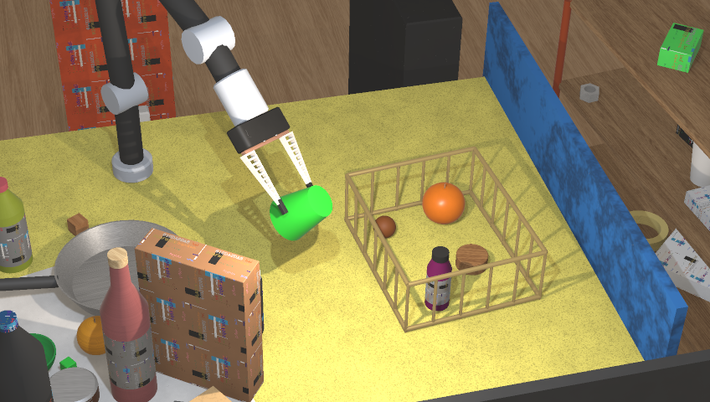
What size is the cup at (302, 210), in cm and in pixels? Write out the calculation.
Actual size ≈ 10.4 cm
Endpoints: (273, 226), (330, 197)
Size in the image = √((330 − 273)² + (226 − 197)²) = 64 px
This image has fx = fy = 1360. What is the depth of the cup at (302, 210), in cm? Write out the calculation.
Depth = focal length × actual size ÷ size in the image = 1360 × 10.4 ÷ 64 = 221.0 cm
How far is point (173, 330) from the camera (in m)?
2.198
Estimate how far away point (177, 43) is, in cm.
451.1
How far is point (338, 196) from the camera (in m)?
2.649
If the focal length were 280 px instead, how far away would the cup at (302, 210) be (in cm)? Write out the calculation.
Depth = focal length × actual size ÷ size in the image = 280 × 10.4 ÷ 64 = 45.5 cm
